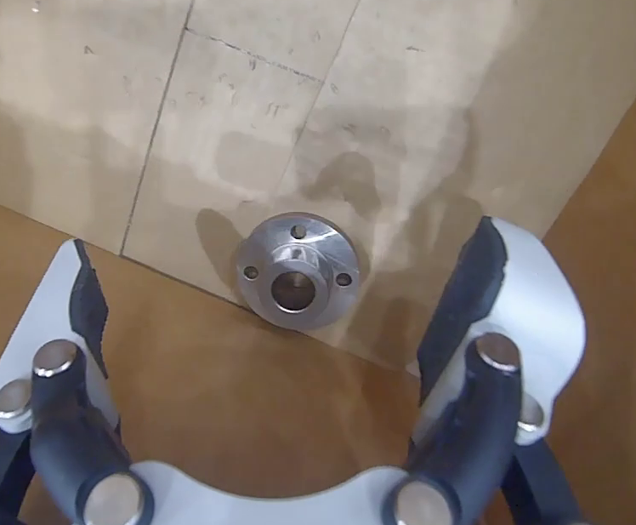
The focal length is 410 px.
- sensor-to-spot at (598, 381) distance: 12.9 cm
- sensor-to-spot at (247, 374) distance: 17.4 cm
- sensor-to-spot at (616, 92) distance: 16.0 cm
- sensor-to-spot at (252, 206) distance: 18.5 cm
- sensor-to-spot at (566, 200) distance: 17.7 cm
